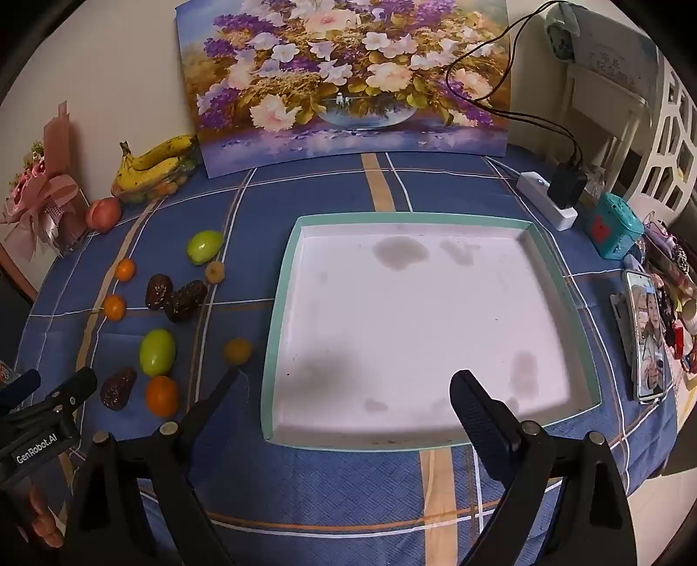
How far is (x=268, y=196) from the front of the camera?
36.0cm

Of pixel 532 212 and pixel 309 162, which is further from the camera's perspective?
pixel 309 162

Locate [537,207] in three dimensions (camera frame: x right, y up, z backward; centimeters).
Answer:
(30.4, 14.7, -32.9)

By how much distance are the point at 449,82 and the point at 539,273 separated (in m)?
0.351

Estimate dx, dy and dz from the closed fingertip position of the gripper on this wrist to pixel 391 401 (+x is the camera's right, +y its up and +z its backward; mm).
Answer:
(34, -45, -70)

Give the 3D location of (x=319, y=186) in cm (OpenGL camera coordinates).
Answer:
(-4.0, 16.4, -36.3)

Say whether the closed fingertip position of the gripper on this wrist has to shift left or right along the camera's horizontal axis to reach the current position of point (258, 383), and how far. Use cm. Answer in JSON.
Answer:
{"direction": "left", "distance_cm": 7.8}

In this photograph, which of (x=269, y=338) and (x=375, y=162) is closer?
(x=269, y=338)

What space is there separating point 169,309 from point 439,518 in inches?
12.24

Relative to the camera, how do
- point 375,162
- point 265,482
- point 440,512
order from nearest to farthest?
point 440,512
point 265,482
point 375,162

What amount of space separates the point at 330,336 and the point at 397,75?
0.422m

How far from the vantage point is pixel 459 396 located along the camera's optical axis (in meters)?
0.093

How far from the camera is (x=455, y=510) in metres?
0.143

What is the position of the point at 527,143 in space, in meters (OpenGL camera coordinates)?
(0.436, 0.377, -0.455)

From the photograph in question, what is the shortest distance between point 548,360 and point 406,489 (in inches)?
6.95

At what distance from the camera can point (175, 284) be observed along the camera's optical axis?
28.4 cm

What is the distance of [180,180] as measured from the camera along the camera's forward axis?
1.365 ft

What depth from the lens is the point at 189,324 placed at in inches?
9.91

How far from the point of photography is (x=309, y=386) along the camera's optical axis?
20.9 cm

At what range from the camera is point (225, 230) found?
32.7cm

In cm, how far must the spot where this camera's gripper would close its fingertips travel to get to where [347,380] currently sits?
8.7

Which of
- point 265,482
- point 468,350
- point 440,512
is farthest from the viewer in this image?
point 468,350

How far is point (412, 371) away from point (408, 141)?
1.294 feet

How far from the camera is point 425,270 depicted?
0.268 meters

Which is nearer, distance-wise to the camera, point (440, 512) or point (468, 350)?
point (440, 512)

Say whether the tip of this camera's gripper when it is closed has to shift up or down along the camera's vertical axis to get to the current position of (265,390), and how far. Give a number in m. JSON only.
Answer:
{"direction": "down", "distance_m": 0.032}

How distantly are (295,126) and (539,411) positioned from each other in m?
0.513
